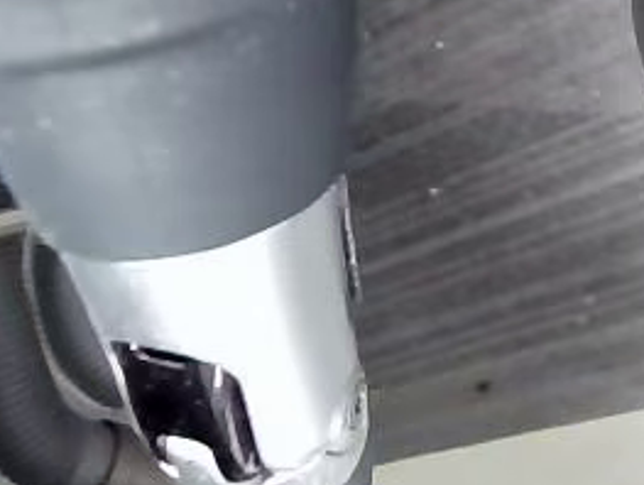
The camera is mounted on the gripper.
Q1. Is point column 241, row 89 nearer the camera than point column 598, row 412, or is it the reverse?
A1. point column 241, row 89

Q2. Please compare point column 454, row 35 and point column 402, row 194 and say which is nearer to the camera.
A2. point column 454, row 35

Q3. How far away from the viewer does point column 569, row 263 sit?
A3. about 70 cm

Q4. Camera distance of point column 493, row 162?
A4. about 69 cm

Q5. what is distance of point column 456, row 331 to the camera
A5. about 79 cm

